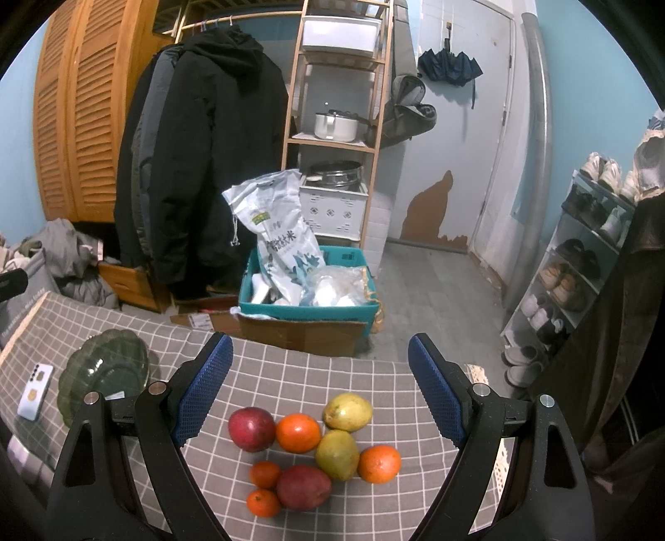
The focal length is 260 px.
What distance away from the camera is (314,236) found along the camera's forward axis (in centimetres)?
77.2

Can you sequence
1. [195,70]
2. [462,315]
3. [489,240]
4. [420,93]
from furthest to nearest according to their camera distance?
[489,240] > [462,315] > [420,93] > [195,70]

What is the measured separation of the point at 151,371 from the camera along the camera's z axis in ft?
1.235

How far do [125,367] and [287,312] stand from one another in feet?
1.316

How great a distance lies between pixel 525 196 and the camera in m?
1.197

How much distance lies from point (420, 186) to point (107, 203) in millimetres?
1708

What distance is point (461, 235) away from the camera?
5.630 feet

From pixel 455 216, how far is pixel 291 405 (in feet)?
5.635

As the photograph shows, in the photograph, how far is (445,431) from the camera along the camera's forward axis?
0.067 metres

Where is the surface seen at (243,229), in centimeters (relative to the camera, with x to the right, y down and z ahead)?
(-21.9, -11.1, 69.3)

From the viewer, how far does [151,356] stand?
0.405 meters

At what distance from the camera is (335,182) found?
2.892 feet

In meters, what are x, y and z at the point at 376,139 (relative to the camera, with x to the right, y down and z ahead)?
(0.173, -0.410, 0.727)

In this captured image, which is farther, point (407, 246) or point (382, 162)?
point (407, 246)

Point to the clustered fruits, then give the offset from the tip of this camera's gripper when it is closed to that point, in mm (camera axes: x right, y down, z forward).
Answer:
(312,445), offset (-15, 216, 175)

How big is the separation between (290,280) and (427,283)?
996 millimetres

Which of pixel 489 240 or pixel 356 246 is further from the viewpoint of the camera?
pixel 489 240

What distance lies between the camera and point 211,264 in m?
0.765

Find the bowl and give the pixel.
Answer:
[104, 371]
